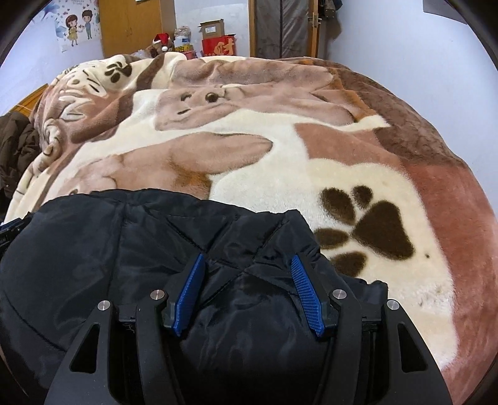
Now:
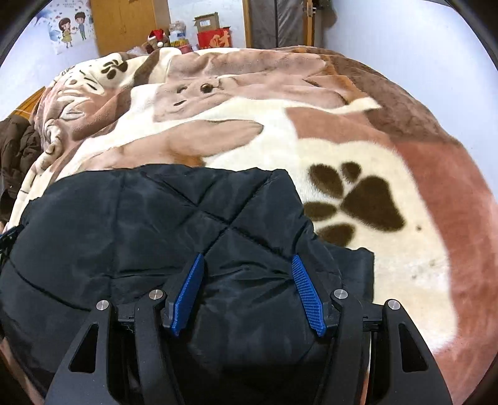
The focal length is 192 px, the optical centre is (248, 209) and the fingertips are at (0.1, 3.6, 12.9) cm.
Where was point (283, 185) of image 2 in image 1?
[295, 225]
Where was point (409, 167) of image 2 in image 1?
[419, 192]
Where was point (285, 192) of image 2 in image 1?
[297, 229]
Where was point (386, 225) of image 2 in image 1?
[396, 253]
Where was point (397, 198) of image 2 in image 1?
[407, 225]
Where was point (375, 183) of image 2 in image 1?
[386, 208]
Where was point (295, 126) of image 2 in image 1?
[306, 145]
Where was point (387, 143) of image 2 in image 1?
[398, 166]
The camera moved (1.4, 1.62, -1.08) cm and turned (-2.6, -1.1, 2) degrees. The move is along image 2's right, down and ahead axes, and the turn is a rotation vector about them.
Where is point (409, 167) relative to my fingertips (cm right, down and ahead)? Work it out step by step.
In image 1: (419, 192)
Lens distortion: too large to triangulate
Estimated depth ≈ 17.5 cm
Right of the camera ≈ 20.5 cm
Down from the camera ≈ -5.3 cm
From the fingertips = (right, down, depth) − fingertips = (20.5, -5.3, 17.5) − (0.1, 3.6, 12.9) = (20.4, -8.9, 4.6) cm
Would closing now pinch that exact spot? no
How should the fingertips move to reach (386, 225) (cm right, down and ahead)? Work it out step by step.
In image 1: (396, 253)
Lens distortion: too large to triangulate
Estimated depth ≈ 15.5 cm
Right of the camera ≈ 13.8 cm
Down from the camera ≈ 1.6 cm
From the fingertips = (right, down, depth) − fingertips = (13.8, 1.6, 15.5) − (0.1, 3.6, 12.9) = (13.7, -2.0, 2.6) cm
Would closing now pinch that exact spot? no
